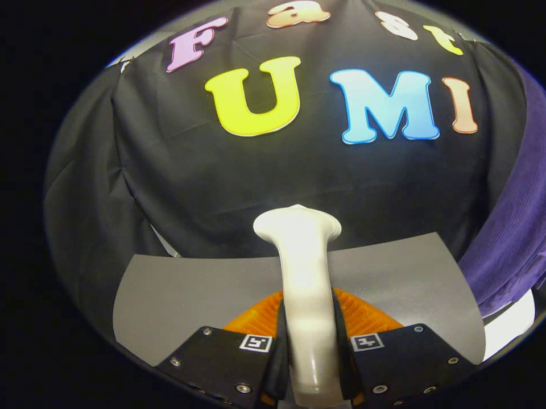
Query: From where this photo was taken, how far away is the spot at pixel (398,308)?
Result: About 12.1 cm.
Query: The spot at pixel (226,270) is it farther from camera than the spot at pixel (166,177)?
Result: No.
Query: what depth is the spot at pixel (296,175) at
Result: About 64.4 cm.
Query: Estimate the distance from the camera to the spot at pixel (348,189).
Result: About 63.7 cm.
Query: Quick one: depth of the spot at pixel (405,104)?
Result: About 41.7 cm.
Query: Kindly provide the distance between the spot at pixel (318,167) and the spot at pixel (296,175).
Result: About 8.1 cm.
